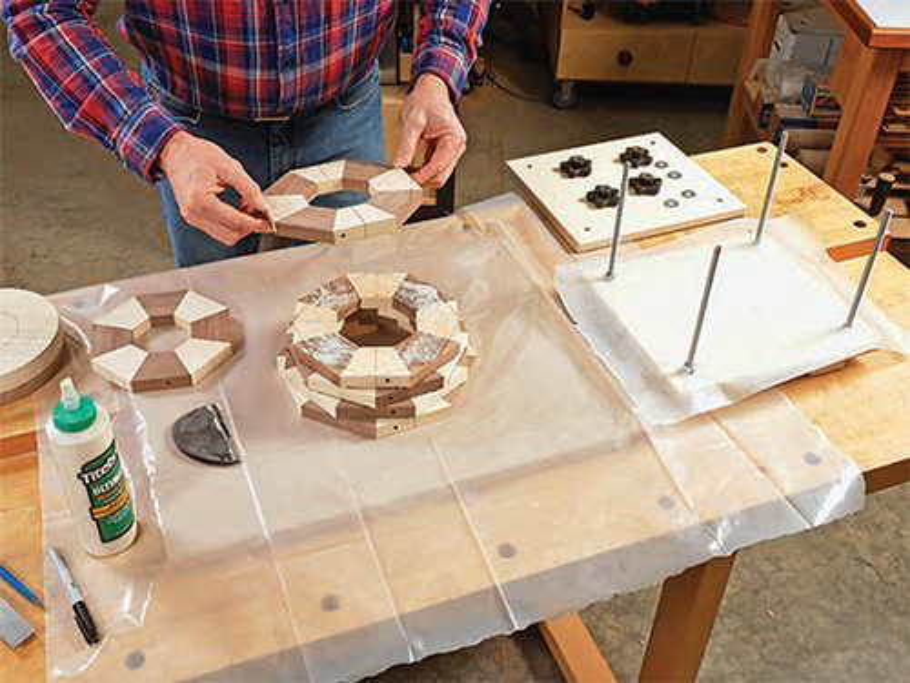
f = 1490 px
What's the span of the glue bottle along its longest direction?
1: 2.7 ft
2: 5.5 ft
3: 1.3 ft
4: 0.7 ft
4

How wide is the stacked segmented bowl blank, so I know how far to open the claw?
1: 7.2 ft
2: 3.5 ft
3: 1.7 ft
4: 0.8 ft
4

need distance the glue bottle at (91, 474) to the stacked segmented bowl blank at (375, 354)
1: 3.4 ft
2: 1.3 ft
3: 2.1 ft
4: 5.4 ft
2

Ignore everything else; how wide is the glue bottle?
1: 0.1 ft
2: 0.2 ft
2

